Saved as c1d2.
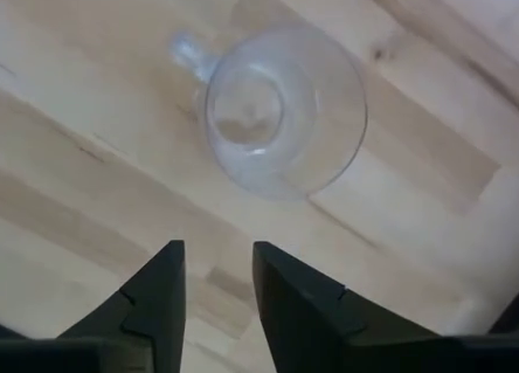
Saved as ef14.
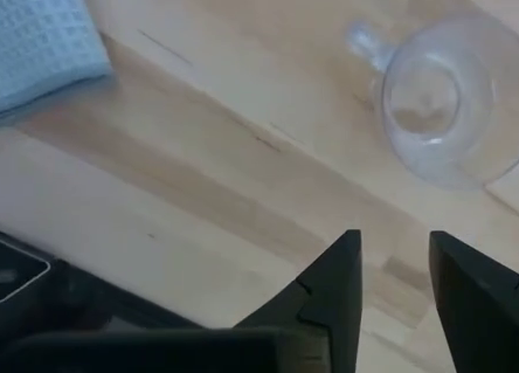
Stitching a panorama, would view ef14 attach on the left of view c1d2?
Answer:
Yes.
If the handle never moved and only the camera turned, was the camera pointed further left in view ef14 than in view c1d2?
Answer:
Yes.
